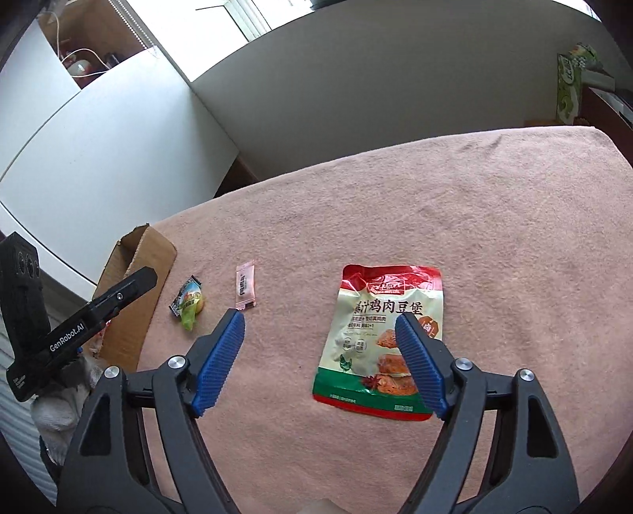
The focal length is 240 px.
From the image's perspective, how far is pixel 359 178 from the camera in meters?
0.23

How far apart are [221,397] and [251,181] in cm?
83.2

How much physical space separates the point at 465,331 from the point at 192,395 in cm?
14.3

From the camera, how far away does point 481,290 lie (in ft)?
0.42

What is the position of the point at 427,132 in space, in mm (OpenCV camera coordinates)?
(326, -350, 616)

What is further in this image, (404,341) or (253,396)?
(253,396)

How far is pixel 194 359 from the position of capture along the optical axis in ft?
0.24

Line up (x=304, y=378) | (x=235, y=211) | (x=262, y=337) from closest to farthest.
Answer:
(x=304, y=378) < (x=262, y=337) < (x=235, y=211)

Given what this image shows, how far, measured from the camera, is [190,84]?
1.839 ft

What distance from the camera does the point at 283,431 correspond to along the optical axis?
0.426 feet

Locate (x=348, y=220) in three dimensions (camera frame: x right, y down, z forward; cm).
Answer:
(2.7, -2.6, 21.0)

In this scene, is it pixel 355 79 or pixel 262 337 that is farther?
pixel 355 79

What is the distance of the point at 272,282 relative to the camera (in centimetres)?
20.9

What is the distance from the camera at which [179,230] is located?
1.169ft

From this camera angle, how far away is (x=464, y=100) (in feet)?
1.62

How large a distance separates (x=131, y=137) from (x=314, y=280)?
0.58 meters

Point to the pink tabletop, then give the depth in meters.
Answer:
(494, 206), 0.152 meters

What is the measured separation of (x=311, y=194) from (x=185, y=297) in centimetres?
17.3
